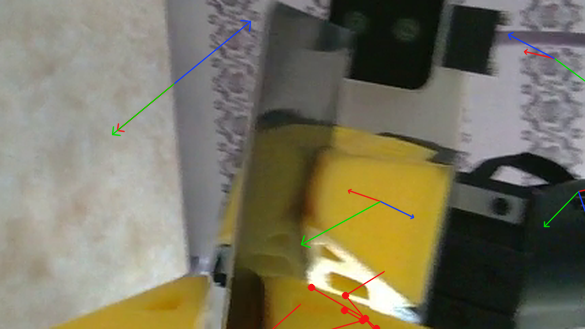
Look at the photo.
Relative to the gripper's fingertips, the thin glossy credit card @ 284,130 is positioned 1 cm to the right, 3 cm up and 1 cm forward.
